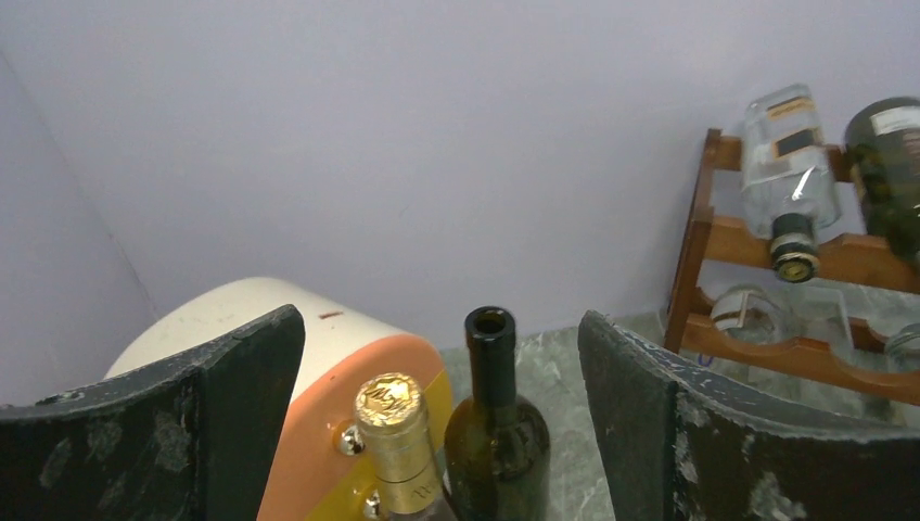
- Which way should the camera pan to push the reddish-brown rack near x=857, y=259 out of the frame as quickly as possible: left or right?
- left
- Would turning the camera to the right make the reddish-brown rack near x=857, y=259 drift toward the edge of the frame?
- no
